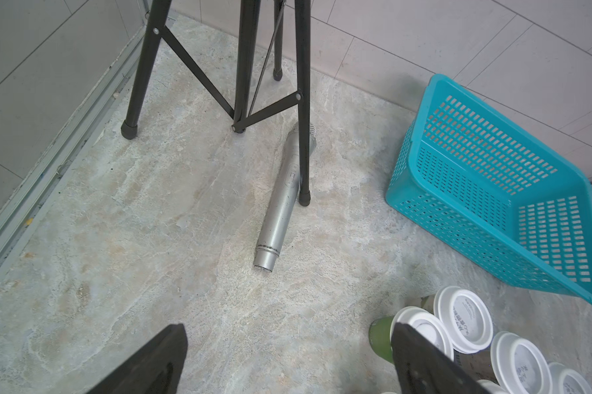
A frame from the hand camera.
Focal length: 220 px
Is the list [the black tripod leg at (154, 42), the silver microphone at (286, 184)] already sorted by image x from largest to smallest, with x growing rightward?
no

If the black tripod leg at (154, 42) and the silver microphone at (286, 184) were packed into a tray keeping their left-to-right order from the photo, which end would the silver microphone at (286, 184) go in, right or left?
right

